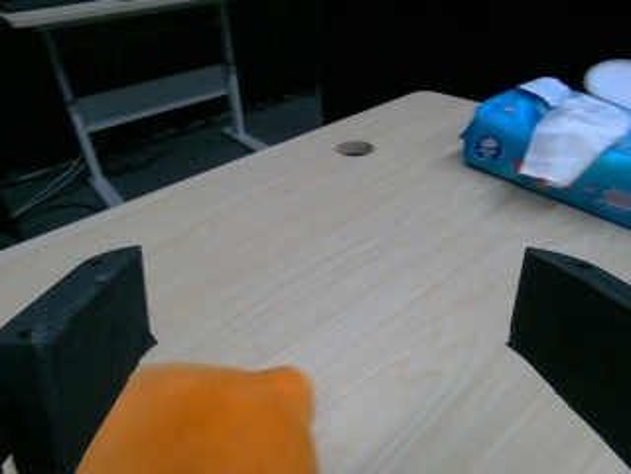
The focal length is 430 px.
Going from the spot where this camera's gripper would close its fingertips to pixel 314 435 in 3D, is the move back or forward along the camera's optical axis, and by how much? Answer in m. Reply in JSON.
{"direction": "forward", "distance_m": 0.136}

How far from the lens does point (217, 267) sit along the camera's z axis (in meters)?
0.375

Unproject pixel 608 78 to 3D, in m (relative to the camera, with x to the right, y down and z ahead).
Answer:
(0.318, -0.173, 0.481)

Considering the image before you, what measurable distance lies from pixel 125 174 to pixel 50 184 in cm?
33.7

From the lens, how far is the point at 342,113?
1685mm

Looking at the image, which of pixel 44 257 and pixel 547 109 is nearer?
pixel 44 257

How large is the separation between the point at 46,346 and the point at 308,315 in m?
0.274

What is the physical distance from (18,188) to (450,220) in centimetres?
221.4

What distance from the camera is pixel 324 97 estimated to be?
1.752 meters

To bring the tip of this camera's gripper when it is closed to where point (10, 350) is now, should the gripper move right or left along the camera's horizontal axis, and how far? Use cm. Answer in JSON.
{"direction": "left", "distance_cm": 4.5}

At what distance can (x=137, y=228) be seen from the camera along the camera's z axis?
0.432m

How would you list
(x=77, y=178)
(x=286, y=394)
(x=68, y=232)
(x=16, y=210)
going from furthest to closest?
1. (x=77, y=178)
2. (x=16, y=210)
3. (x=68, y=232)
4. (x=286, y=394)

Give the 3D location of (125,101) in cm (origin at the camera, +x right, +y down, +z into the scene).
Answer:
(-85.7, -60.9, 187.5)

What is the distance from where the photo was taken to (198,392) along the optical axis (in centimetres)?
26.3

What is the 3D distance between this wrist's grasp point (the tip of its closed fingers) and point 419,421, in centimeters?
18.3

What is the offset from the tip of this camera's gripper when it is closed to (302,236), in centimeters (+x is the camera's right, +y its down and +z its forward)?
(-1.6, -0.9, 29.5)

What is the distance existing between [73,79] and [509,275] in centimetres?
209.7

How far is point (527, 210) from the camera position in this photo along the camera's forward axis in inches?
16.95

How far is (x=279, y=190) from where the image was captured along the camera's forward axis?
48.2 centimetres

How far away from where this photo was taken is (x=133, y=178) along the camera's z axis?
2013 mm

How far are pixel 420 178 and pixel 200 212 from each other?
248mm

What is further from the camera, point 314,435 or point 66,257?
point 66,257

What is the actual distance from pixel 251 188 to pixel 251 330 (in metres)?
0.215

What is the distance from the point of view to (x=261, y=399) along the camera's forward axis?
0.260 m

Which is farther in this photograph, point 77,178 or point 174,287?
point 77,178

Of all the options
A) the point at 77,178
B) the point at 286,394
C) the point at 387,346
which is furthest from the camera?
the point at 77,178

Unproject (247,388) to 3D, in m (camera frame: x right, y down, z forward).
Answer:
(-0.043, 0.095, 0.267)
